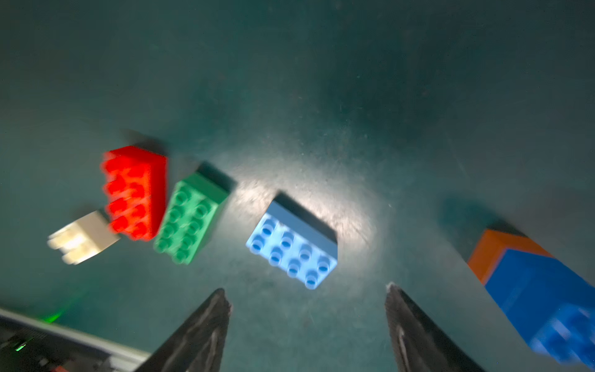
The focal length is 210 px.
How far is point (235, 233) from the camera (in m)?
0.185
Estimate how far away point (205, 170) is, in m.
0.168
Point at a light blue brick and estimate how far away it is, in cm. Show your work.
Position in the image: (294, 247)
Opposite edges: (258, 223), (331, 271)
Size in the image = √((331 - 258)² + (271 - 223)²) = 87 px
Real size ≈ 6.2 cm
Depth = focal length · real size / size in the image = 210 · 6.2 / 87 = 15.0 cm
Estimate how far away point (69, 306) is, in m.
0.252
